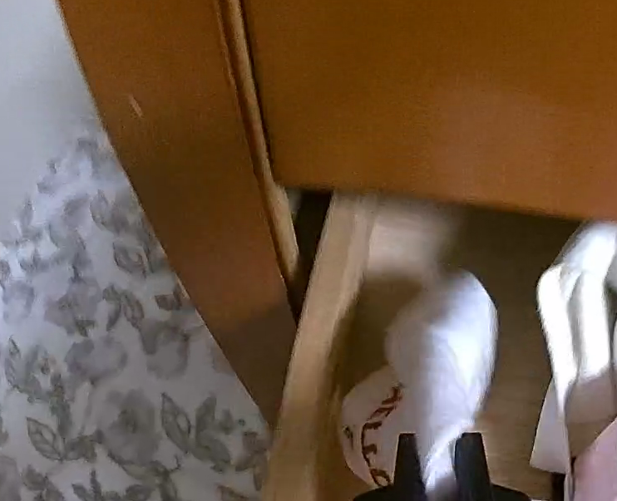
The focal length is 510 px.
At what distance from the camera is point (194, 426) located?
1.287ft

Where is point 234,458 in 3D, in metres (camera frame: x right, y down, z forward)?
(-0.063, 0.157, 0.372)

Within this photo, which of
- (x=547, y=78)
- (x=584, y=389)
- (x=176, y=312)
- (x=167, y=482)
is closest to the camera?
(x=547, y=78)

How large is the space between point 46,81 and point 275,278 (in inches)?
25.43

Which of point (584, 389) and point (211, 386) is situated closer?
point (584, 389)

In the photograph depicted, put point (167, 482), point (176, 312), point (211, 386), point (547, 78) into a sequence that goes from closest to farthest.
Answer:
1. point (547, 78)
2. point (167, 482)
3. point (211, 386)
4. point (176, 312)

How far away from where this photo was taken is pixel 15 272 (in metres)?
0.531

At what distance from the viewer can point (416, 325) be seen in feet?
0.523

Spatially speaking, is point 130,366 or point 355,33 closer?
point 355,33

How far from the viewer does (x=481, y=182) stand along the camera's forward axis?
136mm

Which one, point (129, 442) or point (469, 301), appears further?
point (129, 442)

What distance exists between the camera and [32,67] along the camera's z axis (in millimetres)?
626

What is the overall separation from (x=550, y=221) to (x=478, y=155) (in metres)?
0.154

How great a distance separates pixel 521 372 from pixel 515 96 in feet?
0.465

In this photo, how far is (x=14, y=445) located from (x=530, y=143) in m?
0.489

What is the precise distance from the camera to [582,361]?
0.168 m

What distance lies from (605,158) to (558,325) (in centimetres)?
7.8

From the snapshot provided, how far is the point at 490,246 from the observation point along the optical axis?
0.822ft

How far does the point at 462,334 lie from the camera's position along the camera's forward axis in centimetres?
15.7

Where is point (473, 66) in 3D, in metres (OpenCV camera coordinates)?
(0.036, -0.043, 0.108)

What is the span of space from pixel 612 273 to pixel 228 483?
1.020ft

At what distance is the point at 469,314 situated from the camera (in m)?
0.166

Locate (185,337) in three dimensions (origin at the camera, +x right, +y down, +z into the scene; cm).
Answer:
(-11.2, 7.4, 44.3)
